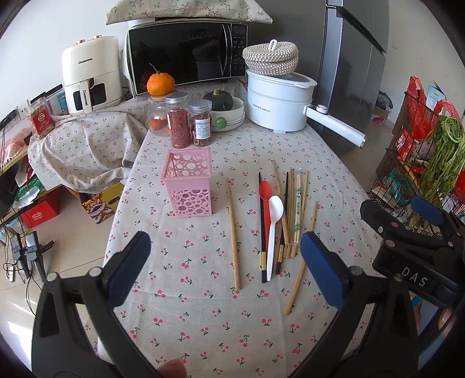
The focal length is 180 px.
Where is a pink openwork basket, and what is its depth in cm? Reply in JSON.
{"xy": [192, 177], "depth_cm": 25.4}
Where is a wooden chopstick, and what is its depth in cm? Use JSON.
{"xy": [230, 197], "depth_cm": 35.3}
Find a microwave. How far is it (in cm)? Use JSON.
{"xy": [194, 50], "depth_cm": 49.8}
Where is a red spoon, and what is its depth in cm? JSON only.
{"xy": [265, 193], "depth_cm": 34.9}
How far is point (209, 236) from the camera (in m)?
0.294
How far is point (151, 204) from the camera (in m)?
0.339
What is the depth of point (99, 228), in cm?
61.9
